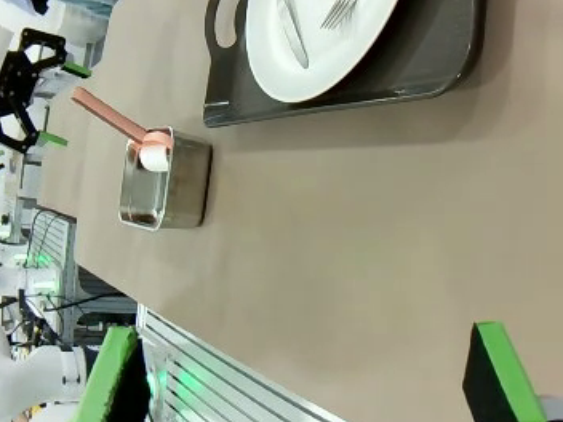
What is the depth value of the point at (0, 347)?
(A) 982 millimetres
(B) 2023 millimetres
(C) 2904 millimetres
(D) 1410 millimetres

(A) 982 millimetres

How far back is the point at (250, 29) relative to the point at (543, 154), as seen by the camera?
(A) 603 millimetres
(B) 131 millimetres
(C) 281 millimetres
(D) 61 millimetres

(C) 281 millimetres

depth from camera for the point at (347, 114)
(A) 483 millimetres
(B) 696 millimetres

(A) 483 millimetres

